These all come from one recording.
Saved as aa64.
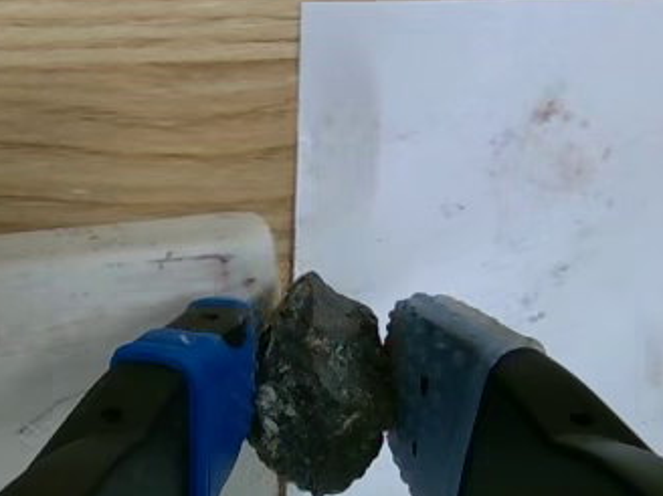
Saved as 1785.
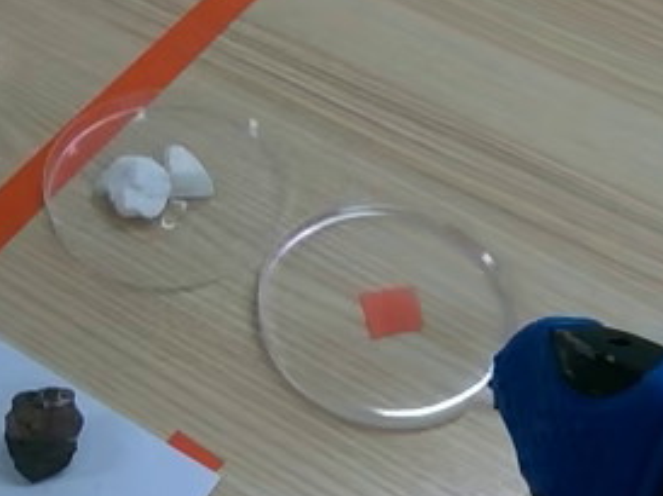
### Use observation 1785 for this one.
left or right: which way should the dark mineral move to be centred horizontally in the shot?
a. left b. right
b

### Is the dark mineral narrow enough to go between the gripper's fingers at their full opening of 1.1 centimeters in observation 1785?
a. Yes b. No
b

